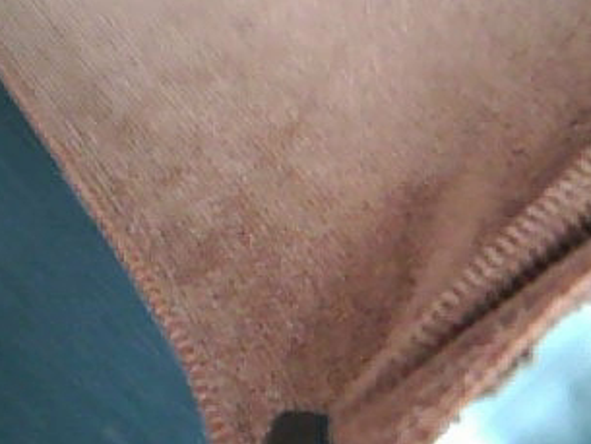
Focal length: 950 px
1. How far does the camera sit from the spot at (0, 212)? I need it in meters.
I'd say 0.306m.
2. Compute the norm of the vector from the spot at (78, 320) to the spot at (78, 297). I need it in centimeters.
Approximately 0.8cm.
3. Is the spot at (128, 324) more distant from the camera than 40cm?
No
